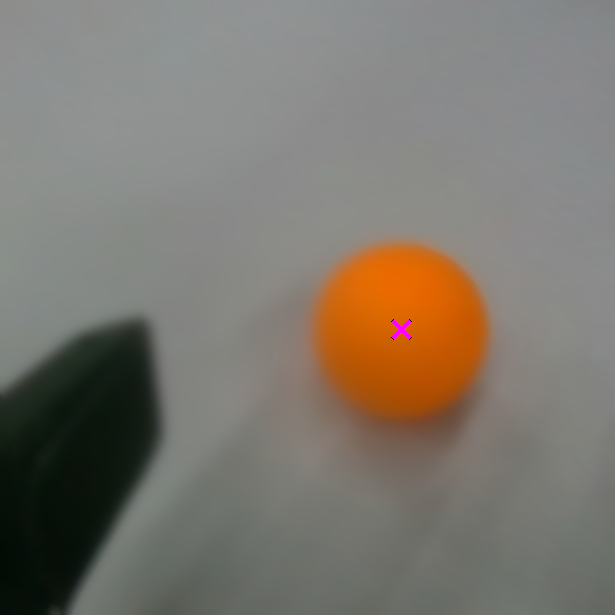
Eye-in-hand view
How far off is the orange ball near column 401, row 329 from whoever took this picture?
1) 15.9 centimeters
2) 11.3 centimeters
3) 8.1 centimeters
2) 11.3 centimeters
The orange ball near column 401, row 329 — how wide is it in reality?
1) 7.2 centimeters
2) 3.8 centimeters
2) 3.8 centimeters
